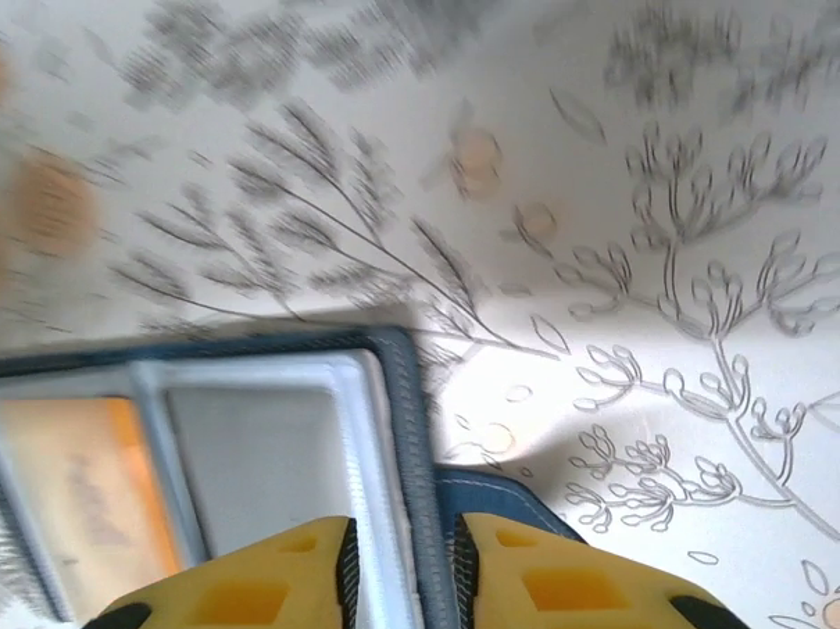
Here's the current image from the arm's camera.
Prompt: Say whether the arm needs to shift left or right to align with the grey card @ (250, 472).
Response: Easy: left.

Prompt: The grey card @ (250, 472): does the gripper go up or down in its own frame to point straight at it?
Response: It's down in the gripper's frame.

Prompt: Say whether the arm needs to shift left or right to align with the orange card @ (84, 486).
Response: Easy: left.

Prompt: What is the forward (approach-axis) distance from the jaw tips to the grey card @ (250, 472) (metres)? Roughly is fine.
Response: Roughly 0.05 m.

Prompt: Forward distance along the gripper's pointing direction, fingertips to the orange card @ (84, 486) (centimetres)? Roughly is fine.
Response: About 6 cm along the axis.

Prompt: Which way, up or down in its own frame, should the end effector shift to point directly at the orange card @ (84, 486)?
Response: Move the gripper down.

